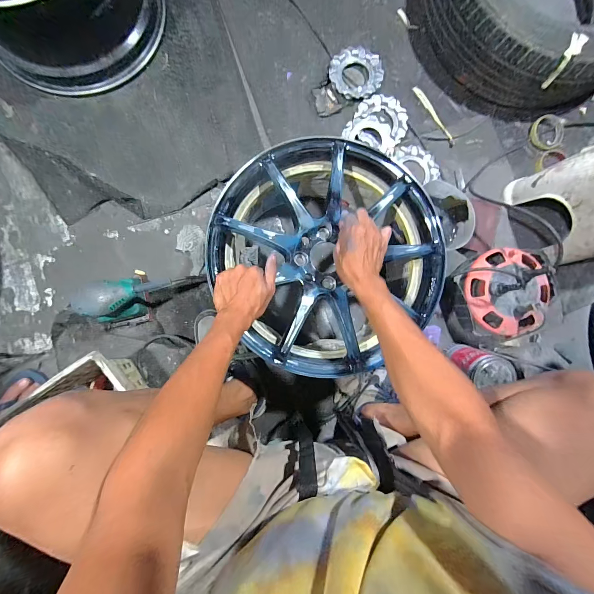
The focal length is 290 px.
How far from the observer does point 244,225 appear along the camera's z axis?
507 millimetres

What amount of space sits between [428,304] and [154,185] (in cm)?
67.7

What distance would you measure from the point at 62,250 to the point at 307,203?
0.597 meters

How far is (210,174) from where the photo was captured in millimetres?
697

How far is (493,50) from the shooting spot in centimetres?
63.2

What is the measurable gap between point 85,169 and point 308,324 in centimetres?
65.2

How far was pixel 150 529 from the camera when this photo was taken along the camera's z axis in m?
0.209

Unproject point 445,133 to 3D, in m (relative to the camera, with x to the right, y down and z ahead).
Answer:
(0.388, -0.427, 0.755)

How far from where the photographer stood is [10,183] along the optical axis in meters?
0.687

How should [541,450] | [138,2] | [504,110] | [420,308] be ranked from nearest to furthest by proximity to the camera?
[541,450] → [420,308] → [138,2] → [504,110]

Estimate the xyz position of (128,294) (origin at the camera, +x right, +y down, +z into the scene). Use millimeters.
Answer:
(-334, -4, 571)

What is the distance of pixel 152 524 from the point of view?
211mm

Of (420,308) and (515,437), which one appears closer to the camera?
(515,437)

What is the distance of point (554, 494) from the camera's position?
0.730 feet

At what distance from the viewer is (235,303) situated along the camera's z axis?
0.462 meters

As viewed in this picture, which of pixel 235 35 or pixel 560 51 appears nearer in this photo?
pixel 560 51

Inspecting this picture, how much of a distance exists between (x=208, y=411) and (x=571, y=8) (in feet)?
4.271

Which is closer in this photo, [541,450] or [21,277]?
[541,450]

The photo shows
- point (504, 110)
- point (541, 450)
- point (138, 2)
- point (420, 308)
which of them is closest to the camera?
point (541, 450)

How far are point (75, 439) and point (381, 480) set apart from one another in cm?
36.6

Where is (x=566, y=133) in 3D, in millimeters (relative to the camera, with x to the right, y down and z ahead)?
(711, -432, 760)

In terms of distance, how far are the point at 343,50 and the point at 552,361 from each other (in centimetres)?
90.4

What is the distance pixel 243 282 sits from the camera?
0.470 m
